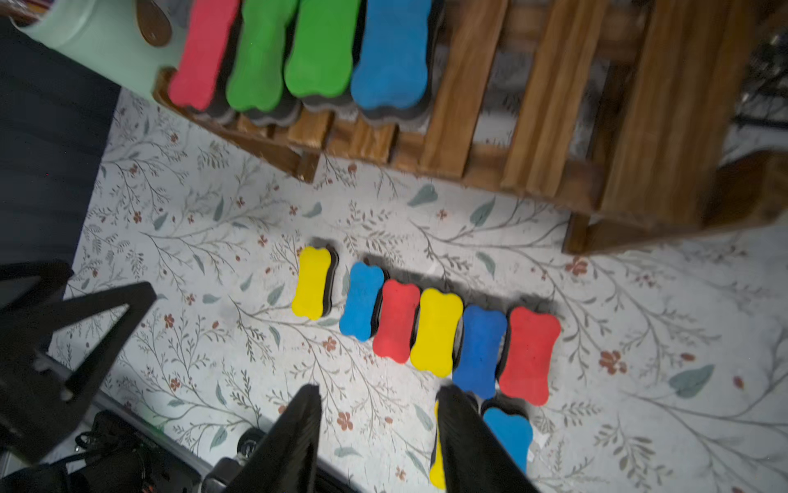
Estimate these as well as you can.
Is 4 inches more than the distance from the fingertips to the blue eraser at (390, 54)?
Nope

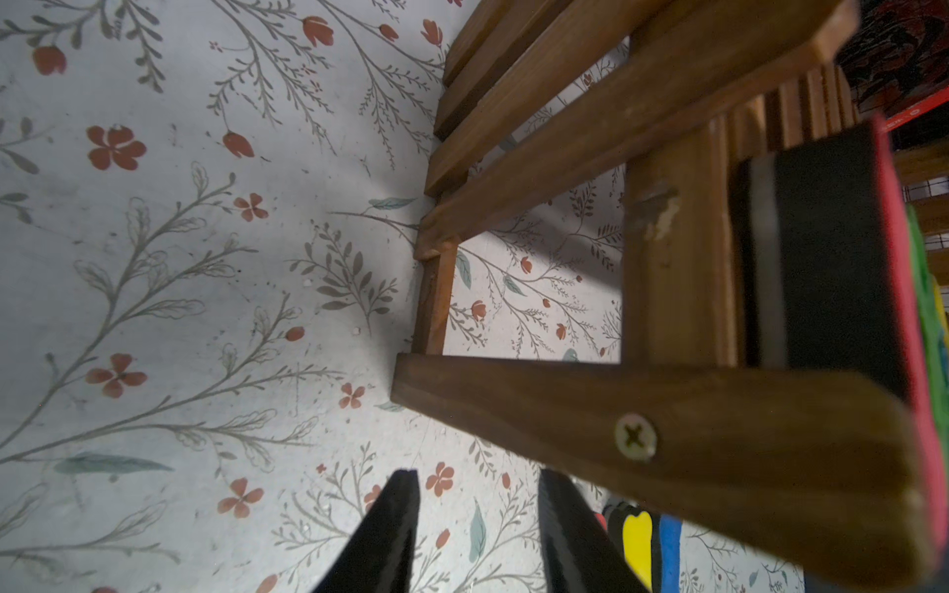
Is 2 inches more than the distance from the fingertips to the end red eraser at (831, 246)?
Nope

